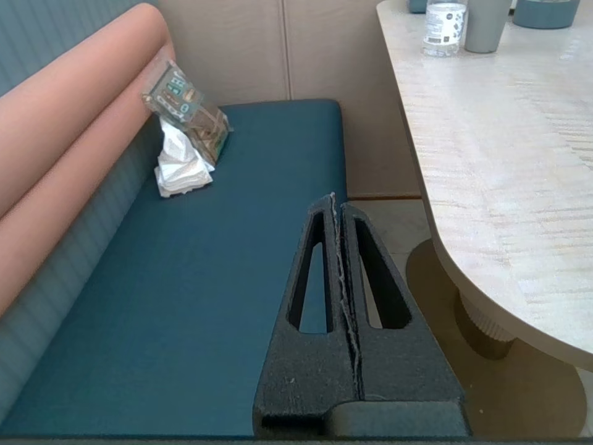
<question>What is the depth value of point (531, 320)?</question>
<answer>30.4 centimeters</answer>
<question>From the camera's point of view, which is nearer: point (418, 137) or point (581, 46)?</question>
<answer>point (418, 137)</answer>
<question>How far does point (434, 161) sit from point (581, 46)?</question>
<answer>53.1 centimeters</answer>
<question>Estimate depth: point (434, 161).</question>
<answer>48.4 centimeters</answer>
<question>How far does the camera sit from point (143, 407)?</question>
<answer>57.5 centimeters</answer>
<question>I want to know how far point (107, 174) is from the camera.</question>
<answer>86.3 centimeters</answer>
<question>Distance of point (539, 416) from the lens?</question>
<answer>85.1 centimeters</answer>
